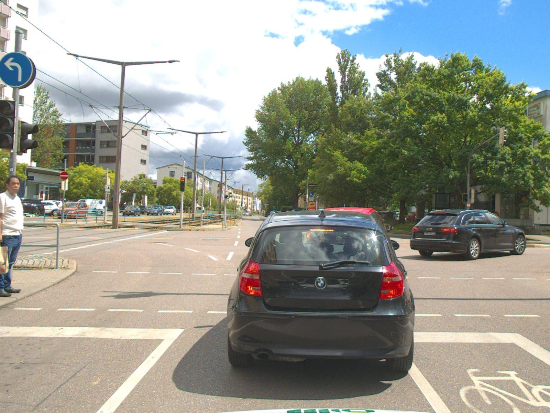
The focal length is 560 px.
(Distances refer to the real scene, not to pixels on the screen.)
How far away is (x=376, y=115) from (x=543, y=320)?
42691mm

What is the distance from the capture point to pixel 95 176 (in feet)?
236

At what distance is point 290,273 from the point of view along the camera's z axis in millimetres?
4602

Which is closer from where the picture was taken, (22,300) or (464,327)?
(464,327)

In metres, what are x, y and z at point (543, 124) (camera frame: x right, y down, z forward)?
(20.94, -6.05, 42.26)

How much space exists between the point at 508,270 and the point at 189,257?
8.35 metres

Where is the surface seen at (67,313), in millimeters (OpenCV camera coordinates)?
(-2805, 1372, 7653)

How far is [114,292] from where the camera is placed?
946 cm

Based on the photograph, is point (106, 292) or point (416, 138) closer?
point (106, 292)

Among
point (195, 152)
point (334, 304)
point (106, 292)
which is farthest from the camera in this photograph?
point (195, 152)

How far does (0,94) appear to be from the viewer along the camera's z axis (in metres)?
71.0

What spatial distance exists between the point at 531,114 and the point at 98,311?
43.6 m

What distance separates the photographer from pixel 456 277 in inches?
463

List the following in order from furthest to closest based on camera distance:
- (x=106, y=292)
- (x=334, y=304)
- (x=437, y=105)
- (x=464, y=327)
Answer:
(x=437, y=105) → (x=106, y=292) → (x=464, y=327) → (x=334, y=304)

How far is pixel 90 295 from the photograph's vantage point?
8979 mm

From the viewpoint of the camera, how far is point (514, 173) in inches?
1375

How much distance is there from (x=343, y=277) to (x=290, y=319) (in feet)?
1.80

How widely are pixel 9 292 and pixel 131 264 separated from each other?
4.88 metres

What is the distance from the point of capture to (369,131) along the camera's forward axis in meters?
46.6

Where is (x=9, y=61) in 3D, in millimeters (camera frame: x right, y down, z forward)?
(-4688, -2442, 10033)

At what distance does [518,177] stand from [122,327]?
33.1m

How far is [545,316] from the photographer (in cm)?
751

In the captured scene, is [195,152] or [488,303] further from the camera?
[195,152]
